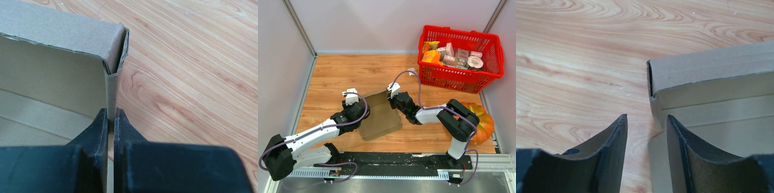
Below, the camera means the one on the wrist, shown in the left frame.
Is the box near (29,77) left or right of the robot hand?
Left

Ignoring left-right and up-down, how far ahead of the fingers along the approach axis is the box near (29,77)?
3.6 cm

